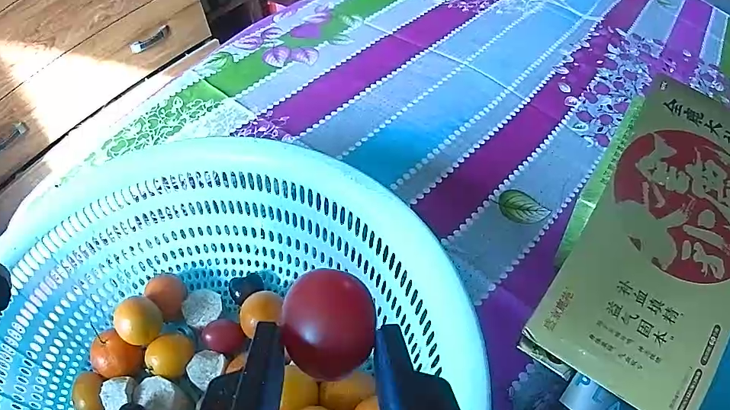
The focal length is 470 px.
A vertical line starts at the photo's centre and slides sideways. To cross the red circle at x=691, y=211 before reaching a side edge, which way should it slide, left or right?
Right

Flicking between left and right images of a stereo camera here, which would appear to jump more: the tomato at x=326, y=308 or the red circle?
The tomato

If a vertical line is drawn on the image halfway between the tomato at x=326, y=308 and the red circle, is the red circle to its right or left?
Right

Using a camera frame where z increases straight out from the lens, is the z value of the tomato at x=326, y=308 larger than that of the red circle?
No

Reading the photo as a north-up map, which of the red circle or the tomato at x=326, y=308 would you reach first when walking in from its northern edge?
The red circle

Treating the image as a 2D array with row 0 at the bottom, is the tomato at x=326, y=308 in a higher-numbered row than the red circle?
No

